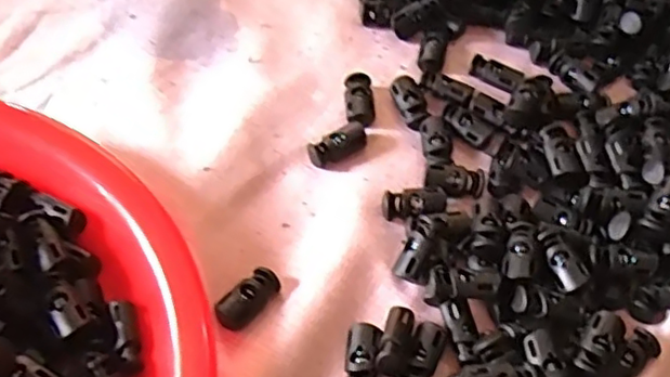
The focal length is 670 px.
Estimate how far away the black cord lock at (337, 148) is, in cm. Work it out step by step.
Edges: (310, 161), (366, 130)
Physical size: about 3.0 cm
Size in the image = sqrt((366 - 310)^2 + (161 - 130)^2) = 64 px
Depth = focal length * physical size / size in the image = 670 * 3.0 / 64 = 31.4 cm
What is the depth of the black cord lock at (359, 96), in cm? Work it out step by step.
Edges: (359, 72), (364, 128)
Physical size: about 2.7 cm
Size in the image = sqrt((364 - 359)^2 + (128 - 72)^2) = 56 px
Depth = focal length * physical size / size in the image = 670 * 2.7 / 56 = 32.3 cm
